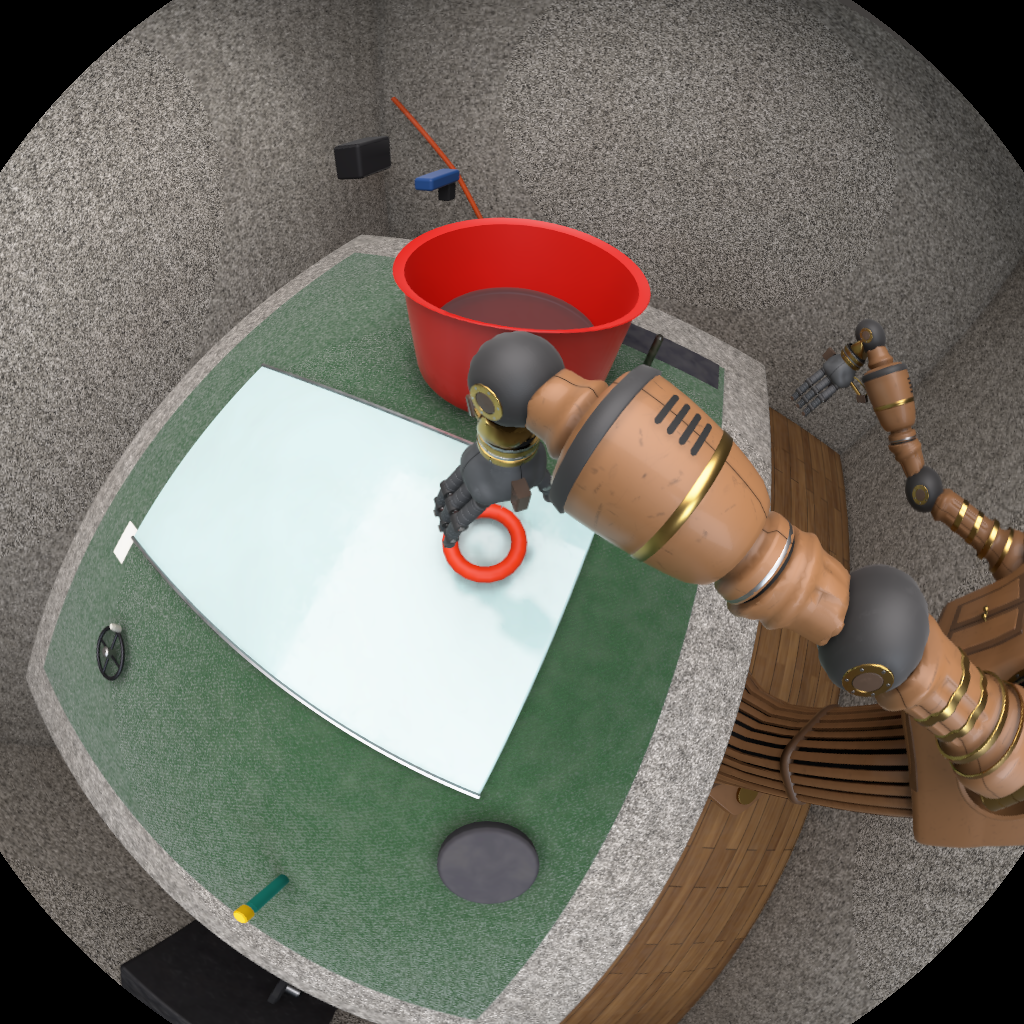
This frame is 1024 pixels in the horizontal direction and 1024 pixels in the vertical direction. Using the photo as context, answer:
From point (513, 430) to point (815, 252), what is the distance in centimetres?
212.2

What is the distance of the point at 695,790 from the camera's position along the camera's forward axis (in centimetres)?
45.1

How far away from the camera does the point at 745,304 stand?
61.61 inches

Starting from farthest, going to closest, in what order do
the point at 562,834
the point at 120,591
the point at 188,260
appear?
the point at 188,260, the point at 120,591, the point at 562,834

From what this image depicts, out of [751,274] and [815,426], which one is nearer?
[751,274]

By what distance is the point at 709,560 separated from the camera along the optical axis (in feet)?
0.654

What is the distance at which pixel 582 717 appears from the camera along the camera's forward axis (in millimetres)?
497

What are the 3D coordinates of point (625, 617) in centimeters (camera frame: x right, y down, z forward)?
(18.6, 17.3, 57.1)

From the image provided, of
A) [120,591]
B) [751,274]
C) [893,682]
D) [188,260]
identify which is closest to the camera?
[893,682]

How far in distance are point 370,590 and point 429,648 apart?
13.0 centimetres

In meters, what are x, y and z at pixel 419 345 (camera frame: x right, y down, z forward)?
(-0.174, -0.314, 0.635)

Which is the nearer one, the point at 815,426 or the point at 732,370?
the point at 732,370

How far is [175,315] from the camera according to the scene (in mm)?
998

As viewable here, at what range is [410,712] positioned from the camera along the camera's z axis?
47.1 cm

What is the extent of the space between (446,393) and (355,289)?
59.7cm

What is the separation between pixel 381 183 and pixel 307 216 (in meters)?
0.666

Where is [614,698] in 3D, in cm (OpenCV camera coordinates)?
(16.0, 29.1, 51.3)

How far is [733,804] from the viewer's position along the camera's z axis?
83.3cm

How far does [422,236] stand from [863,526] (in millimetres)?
2585

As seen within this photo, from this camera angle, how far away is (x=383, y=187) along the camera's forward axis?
1.696 m

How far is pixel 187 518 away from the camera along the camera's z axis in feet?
1.813

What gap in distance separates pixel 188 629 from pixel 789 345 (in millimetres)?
2777

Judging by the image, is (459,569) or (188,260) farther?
(188,260)
